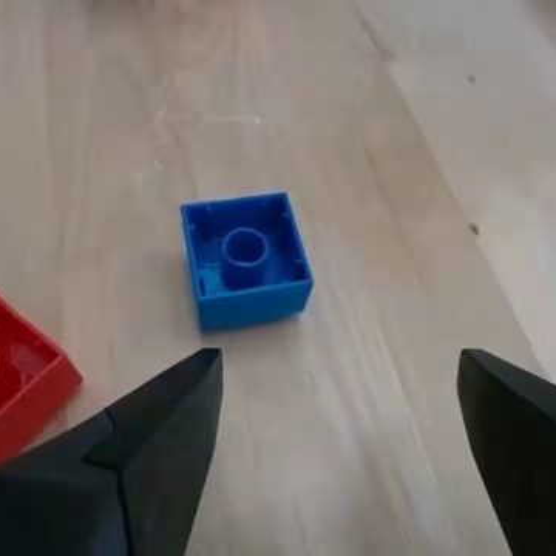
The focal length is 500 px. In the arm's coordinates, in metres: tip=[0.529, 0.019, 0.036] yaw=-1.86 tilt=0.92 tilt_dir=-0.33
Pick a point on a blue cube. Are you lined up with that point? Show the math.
Blue cube: pixel (244, 258)
Going straight down, the gripper lands at: (321, 416)
Offset right in the image ≈ -0.024 m
Offset up in the image ≈ 0.041 m
Image right, in the arm's axes = (cos(yaw), sin(yaw)) = (cos(-1.86), sin(-1.86)) = (-0.285, -0.958)
Image up, in the arm's axes = (-sin(yaw), cos(yaw)) = (0.958, -0.285)
Move = offset right * image right + offset up * image up = -0.024 * (-0.285, -0.958) + 0.041 * (0.958, -0.285) = (0.046, 0.011) m
Goal = tip + move = (0.529, 0.019) + (0.046, 0.011) = (0.575, 0.030) m
Length of the move = sqrt(0.046^2 + 0.011^2) = 0.047 m
Lined up (within 0.02 m)? 0.047 >= 0.02, so no
